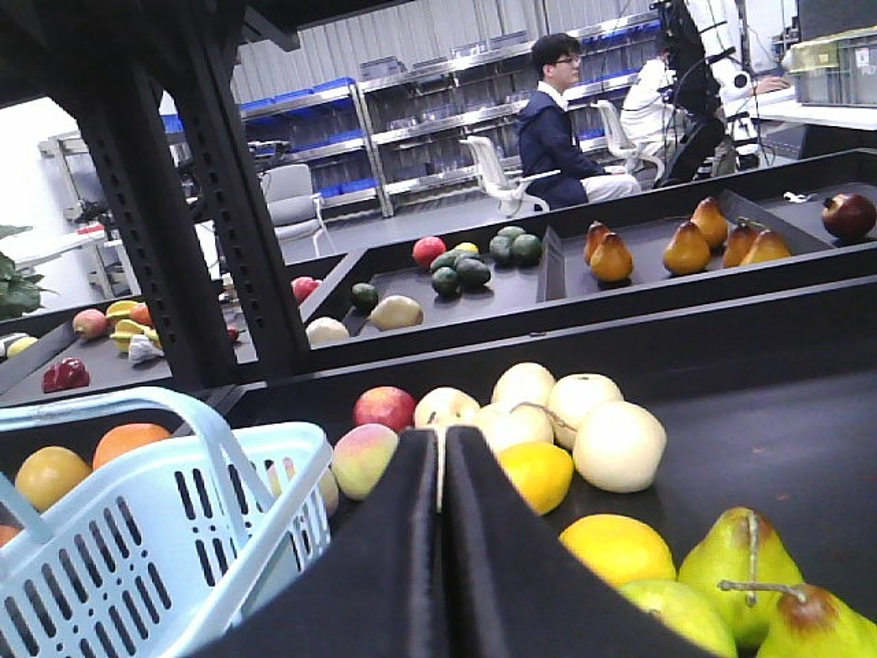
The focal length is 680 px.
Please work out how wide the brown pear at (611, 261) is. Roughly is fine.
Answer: About 7 centimetres across.
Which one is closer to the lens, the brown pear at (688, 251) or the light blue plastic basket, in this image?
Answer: That would be the light blue plastic basket.
